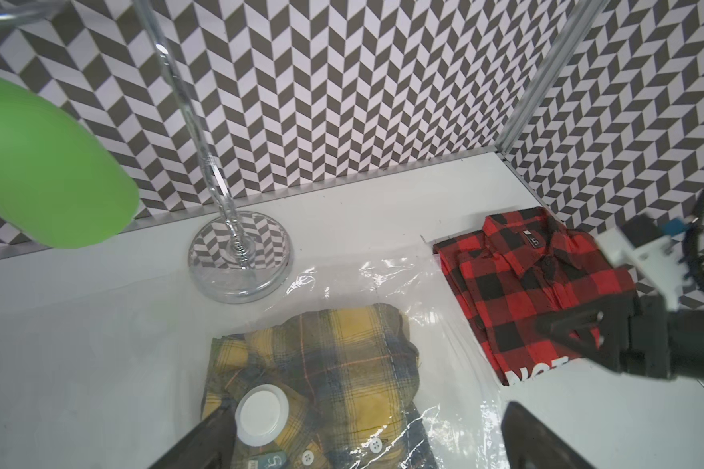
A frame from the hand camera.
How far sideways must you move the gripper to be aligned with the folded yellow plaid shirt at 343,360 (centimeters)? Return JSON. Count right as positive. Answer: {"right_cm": -0.3}
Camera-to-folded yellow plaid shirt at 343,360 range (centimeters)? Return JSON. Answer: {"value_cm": 29.8}
